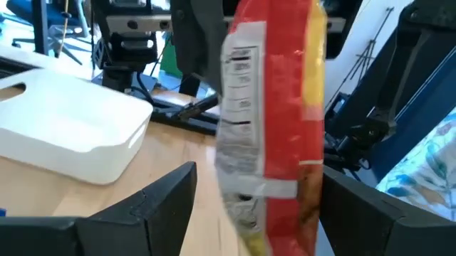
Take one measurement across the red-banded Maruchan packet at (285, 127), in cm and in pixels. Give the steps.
Physical size ~ 3.8 cm
Endpoints: (219, 126), (323, 128)
Size in pixels = sqrt((323 - 219)**2 + (128 - 126)**2) = 104 px
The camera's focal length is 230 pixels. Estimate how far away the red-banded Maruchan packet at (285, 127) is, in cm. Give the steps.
Depth = focal length * physical size / size in pixels = 230 * 3.8 / 104 = 8.4 cm
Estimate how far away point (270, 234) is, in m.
0.089
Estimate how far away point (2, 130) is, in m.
0.284
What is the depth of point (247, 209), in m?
0.088
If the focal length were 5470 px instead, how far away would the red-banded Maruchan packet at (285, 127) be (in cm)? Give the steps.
Depth = focal length * physical size / size in pixels = 5470 * 3.8 / 104 = 199.9 cm
